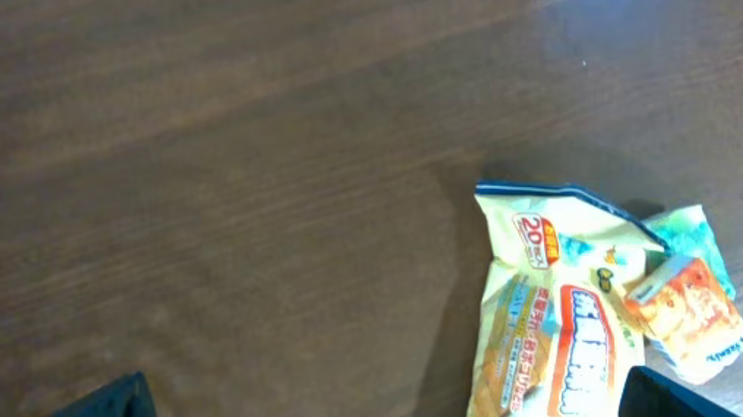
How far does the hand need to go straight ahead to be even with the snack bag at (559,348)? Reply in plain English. Looks like 16.0 centimeters.
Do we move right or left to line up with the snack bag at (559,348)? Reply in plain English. Right, I think.
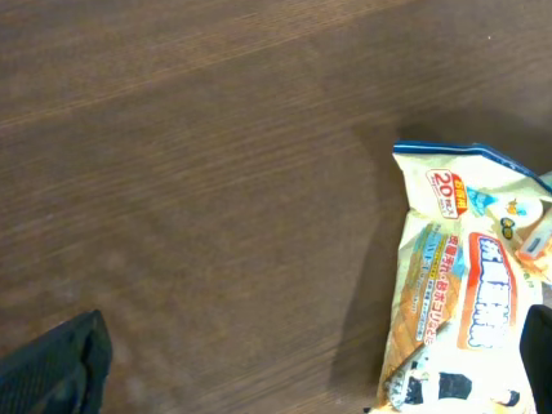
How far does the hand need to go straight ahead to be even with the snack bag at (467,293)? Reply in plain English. Looks like 15.9 centimeters.
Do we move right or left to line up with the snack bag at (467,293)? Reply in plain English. Right, I think.
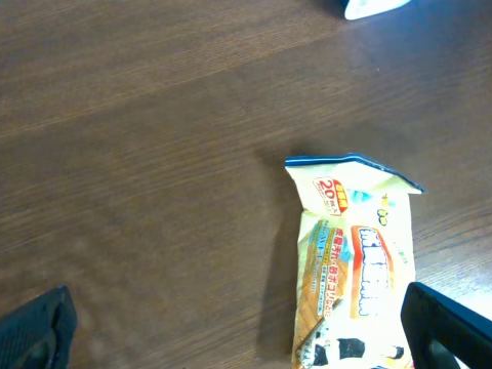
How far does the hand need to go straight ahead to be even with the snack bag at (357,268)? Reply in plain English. Looks like 16.1 centimeters.
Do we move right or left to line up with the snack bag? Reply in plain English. Right, I think.
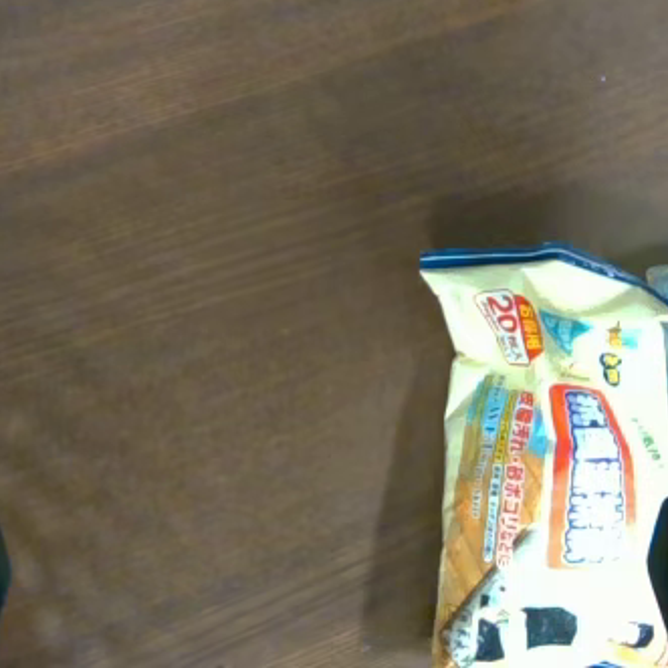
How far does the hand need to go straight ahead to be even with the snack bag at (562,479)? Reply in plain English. Looks like 15.9 centimeters.
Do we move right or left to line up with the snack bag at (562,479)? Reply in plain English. Right, I think.
